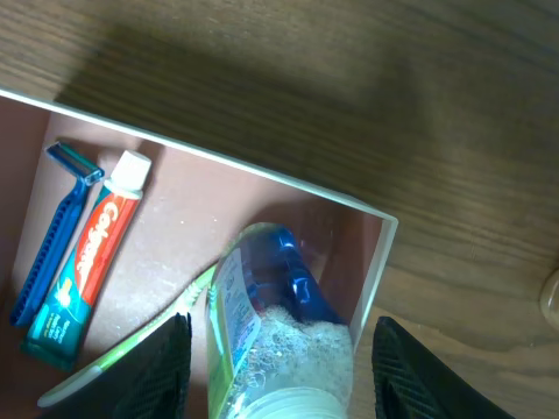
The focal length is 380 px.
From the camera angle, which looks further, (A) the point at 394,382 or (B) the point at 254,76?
(B) the point at 254,76

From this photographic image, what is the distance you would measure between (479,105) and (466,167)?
1.49 inches

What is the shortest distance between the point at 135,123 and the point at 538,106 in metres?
0.246

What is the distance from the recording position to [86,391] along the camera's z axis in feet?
0.193

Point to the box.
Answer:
(260, 175)

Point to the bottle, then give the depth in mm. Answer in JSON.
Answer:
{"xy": [296, 332], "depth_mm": 118}

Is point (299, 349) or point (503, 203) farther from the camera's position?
point (503, 203)

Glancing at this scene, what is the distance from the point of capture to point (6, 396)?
0.237 meters

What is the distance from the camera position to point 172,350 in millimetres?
80

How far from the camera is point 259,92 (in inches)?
8.87

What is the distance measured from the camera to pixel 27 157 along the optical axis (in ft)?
0.703

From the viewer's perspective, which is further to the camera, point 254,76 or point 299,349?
point 254,76

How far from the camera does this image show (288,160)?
0.231 m

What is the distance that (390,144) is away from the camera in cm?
23.1

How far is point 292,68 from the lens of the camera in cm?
22.4

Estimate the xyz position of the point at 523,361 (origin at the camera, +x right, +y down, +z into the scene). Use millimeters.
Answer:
(163, 102, 250)

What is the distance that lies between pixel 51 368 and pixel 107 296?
0.060 meters

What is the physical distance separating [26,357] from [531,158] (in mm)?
342

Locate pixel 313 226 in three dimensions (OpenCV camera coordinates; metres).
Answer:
(0.021, 0.010, 0.233)
